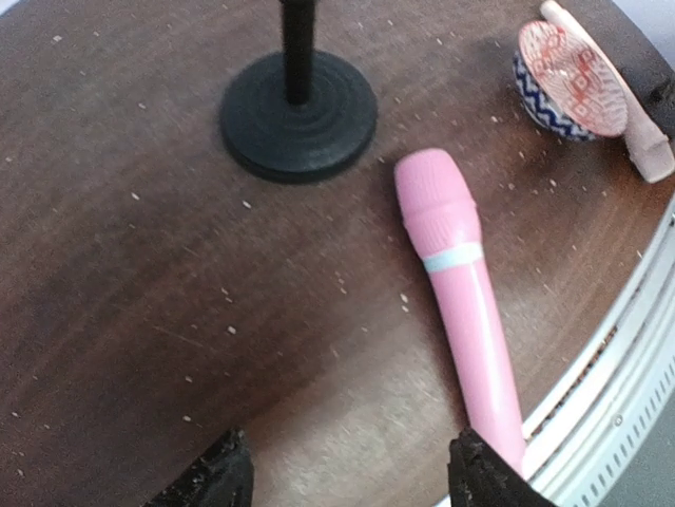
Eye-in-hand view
Prompt: depth check: the spot at <239, 156> vs the spot at <539, 184>, which is farther
Reply in plain English.
Response: Of the pair the spot at <239, 156> and the spot at <539, 184>, the one farther out is the spot at <539, 184>.

Prompt: depth check: the spot at <170, 40> vs the spot at <290, 373>, which is farther
Reply in plain English.
Response: Of the pair the spot at <170, 40> and the spot at <290, 373>, the one farther out is the spot at <170, 40>.

Prompt: What's the depth to the spot at <76, 312>? Reply in plain English.
Response: The camera depth at the spot at <76, 312> is 190 mm.

